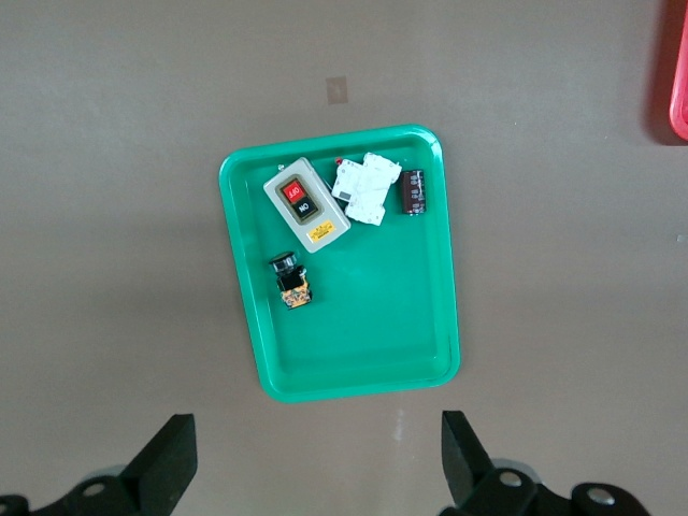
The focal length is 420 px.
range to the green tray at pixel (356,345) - 562 mm
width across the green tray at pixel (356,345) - 266 mm
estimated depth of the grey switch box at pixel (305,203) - 478 mm
